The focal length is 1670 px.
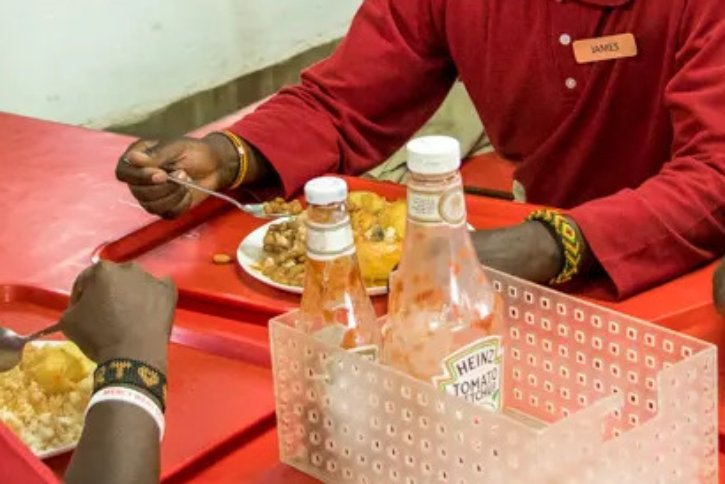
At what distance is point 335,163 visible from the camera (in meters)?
2.51

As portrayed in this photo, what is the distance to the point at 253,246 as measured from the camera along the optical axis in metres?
2.18

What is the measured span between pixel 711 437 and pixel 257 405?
20.3 inches

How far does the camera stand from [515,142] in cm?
263

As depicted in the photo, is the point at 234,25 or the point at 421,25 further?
the point at 234,25

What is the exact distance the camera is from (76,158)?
8.50ft

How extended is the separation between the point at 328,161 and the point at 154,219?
0.30 m

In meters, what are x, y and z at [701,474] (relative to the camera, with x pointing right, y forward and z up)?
(0.31, 1.54, -0.22)

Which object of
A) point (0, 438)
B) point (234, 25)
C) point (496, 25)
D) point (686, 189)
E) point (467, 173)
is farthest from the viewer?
point (234, 25)

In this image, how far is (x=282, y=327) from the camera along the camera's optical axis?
1650 millimetres

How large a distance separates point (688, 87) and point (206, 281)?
705mm

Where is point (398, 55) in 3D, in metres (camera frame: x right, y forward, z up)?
(0.06, 2.58, 0.29)

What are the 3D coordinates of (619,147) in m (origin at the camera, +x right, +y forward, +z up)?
(0.39, 2.51, 0.14)

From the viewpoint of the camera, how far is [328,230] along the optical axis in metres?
1.56

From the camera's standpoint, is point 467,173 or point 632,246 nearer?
point 632,246

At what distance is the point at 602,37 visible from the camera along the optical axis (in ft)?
7.88

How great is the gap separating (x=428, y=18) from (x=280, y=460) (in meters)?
1.04

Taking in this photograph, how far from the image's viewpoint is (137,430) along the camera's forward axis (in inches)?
61.5

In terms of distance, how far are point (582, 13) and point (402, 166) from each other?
1222 millimetres

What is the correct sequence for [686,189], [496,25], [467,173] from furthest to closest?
[467,173] → [496,25] → [686,189]

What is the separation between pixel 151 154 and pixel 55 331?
42cm

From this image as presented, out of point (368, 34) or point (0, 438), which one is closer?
point (0, 438)

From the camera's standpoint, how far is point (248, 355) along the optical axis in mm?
1931
